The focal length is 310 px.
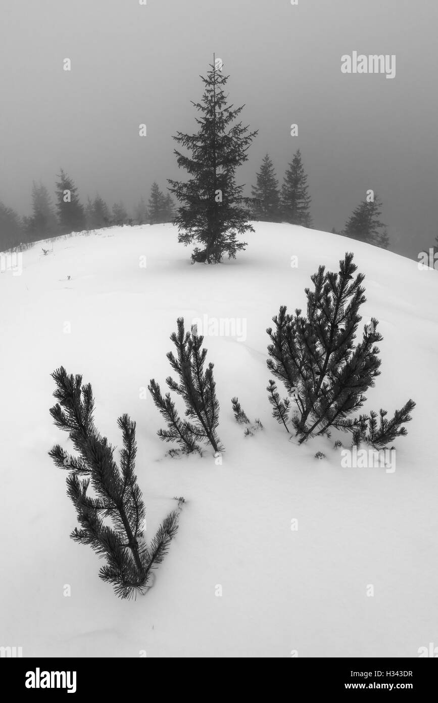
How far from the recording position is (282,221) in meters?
34.3

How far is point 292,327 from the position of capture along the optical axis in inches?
136

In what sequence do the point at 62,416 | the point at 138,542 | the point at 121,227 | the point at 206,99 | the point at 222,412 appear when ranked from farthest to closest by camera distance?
the point at 121,227
the point at 206,99
the point at 222,412
the point at 138,542
the point at 62,416

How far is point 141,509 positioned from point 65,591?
83 centimetres

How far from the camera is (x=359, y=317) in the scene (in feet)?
9.59

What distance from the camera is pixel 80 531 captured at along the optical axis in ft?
6.09

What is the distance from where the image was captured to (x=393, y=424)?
3318mm

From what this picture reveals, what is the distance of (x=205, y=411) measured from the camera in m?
3.15

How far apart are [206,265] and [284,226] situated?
1353 cm

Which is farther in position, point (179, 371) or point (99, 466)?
point (179, 371)

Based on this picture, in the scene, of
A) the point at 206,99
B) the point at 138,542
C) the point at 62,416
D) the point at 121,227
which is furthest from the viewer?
the point at 121,227

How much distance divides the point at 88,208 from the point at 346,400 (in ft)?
185

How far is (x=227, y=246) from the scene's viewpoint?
11.2 m

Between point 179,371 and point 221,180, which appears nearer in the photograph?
point 179,371

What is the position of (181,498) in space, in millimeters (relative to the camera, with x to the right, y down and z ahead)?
(-339, 1329, 2803)

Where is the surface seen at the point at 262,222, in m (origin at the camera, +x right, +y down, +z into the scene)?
(3.36, -9.84, 23.67)

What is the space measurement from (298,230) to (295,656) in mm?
21641

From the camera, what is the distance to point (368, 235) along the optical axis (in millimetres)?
32781

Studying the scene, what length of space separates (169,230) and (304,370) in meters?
18.8

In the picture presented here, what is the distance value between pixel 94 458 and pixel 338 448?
2.75 m

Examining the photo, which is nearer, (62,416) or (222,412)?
(62,416)

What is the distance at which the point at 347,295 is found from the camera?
342 centimetres

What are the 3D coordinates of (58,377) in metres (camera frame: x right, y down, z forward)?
(-0.84, 0.14, 1.62)
